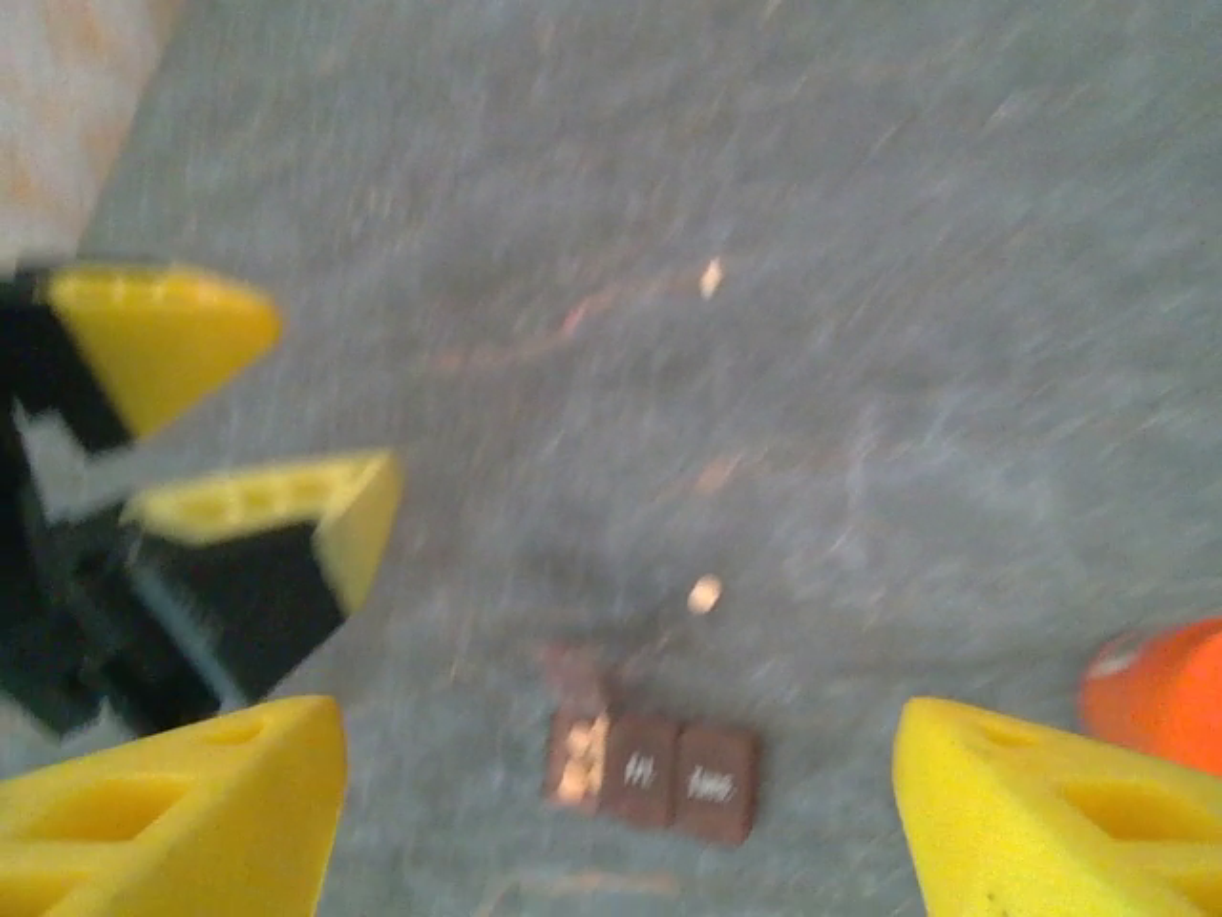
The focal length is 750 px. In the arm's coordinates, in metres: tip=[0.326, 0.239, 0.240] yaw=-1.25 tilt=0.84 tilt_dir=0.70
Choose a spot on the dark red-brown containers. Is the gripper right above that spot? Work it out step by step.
Dark red-brown containers: at (650, 768)
Spot straight below the gripper: (843, 702)
Error right in the picture: about -0.072 m
Error up in the picture: about -0.023 m
Picture right, in the arm's axes = (cos(yaw), sin(yaw)) = (cos(-1.25), sin(-1.25)) = (0.315, -0.949)
Picture up, in the arm's axes = (-sin(yaw), cos(yaw)) = (0.949, 0.315)
Move = error right * picture right + error up * picture up = -0.072 * (0.315, -0.949) + (-0.023) * (0.949, 0.315) = (-0.045, 0.061) m
Goal = tip + move = (0.326, 0.239) + (-0.045, 0.061) = (0.281, 0.300) m
Distance to move = sqrt((-0.045)^2 + 0.061^2) = 0.076 m
Lined up (within 0.02 m)? 0.076 >= 0.02, so no
